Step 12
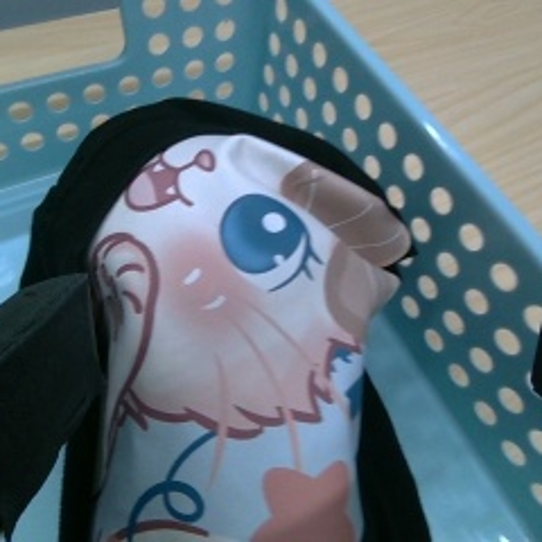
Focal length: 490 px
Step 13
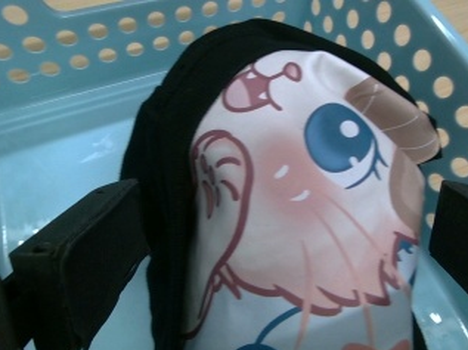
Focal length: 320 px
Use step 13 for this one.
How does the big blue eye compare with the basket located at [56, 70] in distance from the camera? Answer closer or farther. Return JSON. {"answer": "closer"}
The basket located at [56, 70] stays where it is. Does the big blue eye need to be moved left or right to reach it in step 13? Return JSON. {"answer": "left"}
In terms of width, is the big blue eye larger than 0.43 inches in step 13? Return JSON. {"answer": true}
